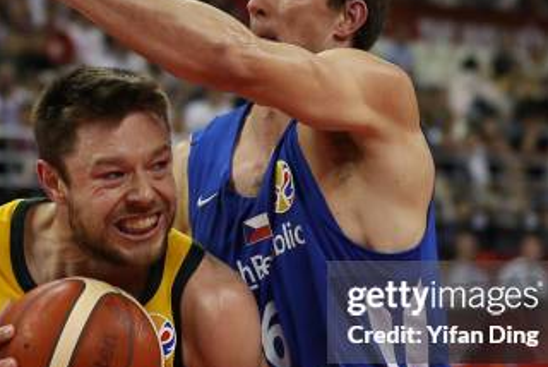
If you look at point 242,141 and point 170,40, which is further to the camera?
point 242,141

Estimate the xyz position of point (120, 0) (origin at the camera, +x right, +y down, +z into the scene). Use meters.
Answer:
(-0.35, -0.42, 3.47)

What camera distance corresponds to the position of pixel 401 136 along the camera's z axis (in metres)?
3.82

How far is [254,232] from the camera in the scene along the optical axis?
159 inches

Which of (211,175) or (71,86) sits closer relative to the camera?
(71,86)

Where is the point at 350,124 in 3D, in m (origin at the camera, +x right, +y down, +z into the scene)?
(0.19, -0.14, 3.69)

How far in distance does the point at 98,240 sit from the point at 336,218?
627 mm

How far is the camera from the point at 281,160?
401 centimetres

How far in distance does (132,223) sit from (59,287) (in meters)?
0.27

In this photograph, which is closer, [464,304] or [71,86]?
[71,86]

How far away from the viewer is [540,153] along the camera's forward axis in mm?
15740

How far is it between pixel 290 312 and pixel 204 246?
426mm

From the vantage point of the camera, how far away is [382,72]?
3.79 meters

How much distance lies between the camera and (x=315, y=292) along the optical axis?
3.84m

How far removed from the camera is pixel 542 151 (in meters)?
15.9

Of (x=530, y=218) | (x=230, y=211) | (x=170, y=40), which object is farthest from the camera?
(x=530, y=218)

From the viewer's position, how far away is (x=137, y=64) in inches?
533

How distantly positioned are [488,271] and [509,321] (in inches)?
60.5

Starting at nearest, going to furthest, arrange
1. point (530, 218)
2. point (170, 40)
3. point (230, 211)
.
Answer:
point (170, 40) → point (230, 211) → point (530, 218)

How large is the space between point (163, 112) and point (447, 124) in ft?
37.1

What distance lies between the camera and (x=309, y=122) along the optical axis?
365 cm

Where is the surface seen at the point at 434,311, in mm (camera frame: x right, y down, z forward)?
(408, 326, 3868)

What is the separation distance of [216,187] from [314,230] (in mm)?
511
